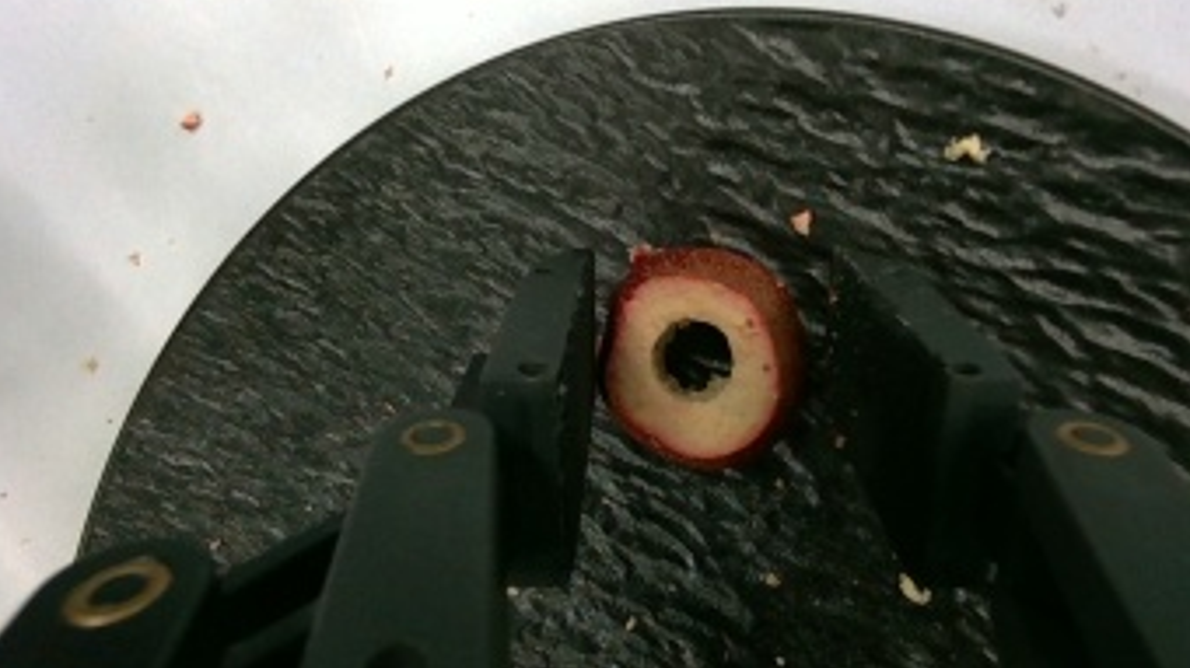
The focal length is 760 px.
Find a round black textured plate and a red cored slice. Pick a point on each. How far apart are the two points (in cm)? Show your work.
Round black textured plate: pixel (1184, 316), depth ≈ 9.9 cm
Red cored slice: pixel (701, 382), depth ≈ 9.7 cm
Gap in the image plane ≈ 6.4 cm
Depth gap = 9.9 - 9.7 = 0.2 cm
Distance = sqrt(gap in the image plane^2 + depth gap^2) = sqrt(6.4^2 + 0.2^2) = 6.4 cm
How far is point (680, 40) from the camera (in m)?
0.117
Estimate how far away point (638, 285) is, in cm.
9.0
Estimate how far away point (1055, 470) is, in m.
0.061
